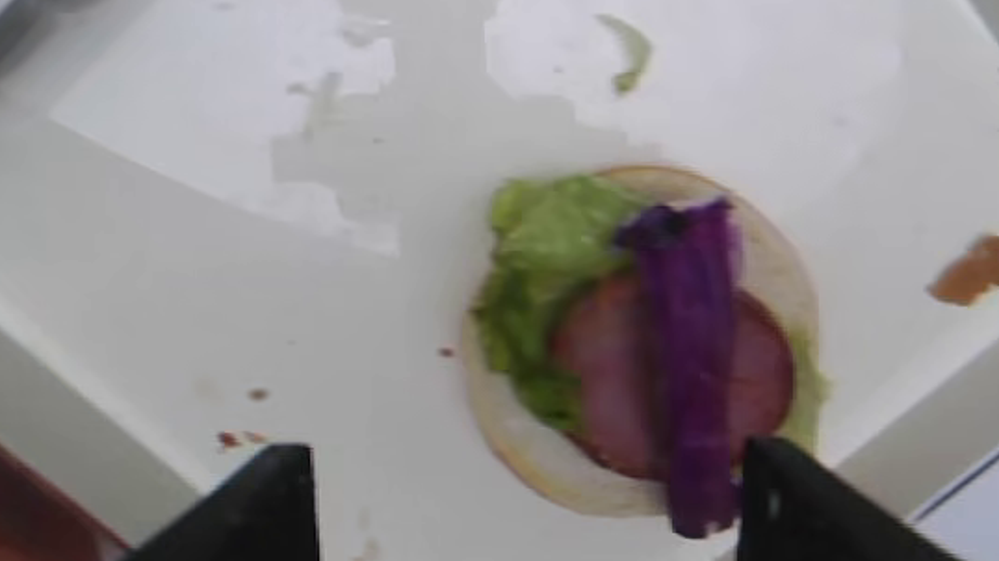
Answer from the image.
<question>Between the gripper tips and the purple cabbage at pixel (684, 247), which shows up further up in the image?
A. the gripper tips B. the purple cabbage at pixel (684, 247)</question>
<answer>B. the purple cabbage at pixel (684, 247)</answer>
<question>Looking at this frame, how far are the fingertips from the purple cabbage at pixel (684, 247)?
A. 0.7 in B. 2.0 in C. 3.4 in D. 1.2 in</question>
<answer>C. 3.4 in</answer>
